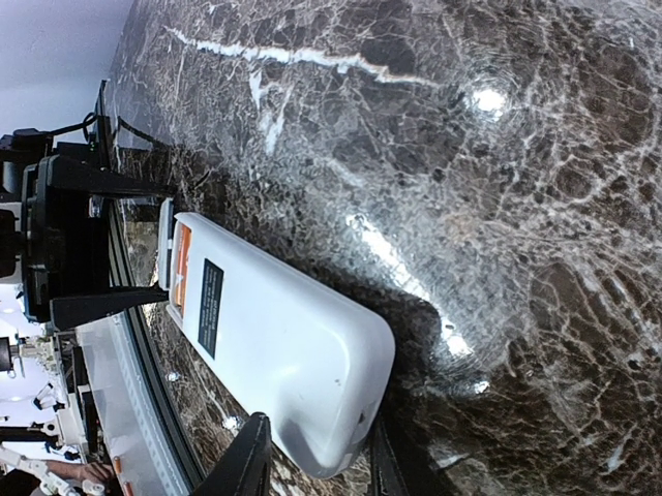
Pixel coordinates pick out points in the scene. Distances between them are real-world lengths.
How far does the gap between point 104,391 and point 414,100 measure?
56.6 cm

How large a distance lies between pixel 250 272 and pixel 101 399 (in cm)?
57.2

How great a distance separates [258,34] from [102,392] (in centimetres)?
55.7

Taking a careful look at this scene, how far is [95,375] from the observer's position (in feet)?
1.643

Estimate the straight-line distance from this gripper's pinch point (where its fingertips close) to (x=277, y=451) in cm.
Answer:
5.6

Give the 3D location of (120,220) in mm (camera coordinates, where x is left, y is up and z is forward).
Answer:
(199, 28, 312)

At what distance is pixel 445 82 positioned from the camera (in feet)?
0.264

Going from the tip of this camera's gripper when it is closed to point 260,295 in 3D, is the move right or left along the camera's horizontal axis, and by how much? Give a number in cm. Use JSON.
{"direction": "left", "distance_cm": 1.9}

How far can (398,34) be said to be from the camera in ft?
0.293

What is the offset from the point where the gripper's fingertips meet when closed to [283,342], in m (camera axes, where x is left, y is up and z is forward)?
(0.011, 0.026, 0.002)

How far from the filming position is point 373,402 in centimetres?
8.3

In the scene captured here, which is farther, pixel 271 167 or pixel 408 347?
pixel 271 167

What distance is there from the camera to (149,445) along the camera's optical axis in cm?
27.4

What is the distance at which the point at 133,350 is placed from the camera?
0.944 feet

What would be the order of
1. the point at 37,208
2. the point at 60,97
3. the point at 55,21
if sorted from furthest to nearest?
the point at 60,97 > the point at 55,21 > the point at 37,208

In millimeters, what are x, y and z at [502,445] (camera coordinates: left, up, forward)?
(-44, -48, 70)

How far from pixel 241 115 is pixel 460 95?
10.2 centimetres

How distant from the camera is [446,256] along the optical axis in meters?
0.083

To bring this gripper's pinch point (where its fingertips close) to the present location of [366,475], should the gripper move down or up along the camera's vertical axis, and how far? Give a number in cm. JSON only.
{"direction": "down", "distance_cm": 2.3}

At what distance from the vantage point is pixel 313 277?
116mm

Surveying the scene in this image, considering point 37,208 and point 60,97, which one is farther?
point 60,97

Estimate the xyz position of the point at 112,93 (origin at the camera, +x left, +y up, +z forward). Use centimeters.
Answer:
(28.7, 21.3, 39.7)

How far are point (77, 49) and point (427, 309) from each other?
0.640m

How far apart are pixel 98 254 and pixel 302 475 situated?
201 millimetres

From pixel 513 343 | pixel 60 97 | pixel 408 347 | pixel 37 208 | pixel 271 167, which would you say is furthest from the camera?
pixel 60 97

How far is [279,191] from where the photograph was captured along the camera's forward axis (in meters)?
0.128

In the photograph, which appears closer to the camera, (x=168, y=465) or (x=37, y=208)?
(x=37, y=208)
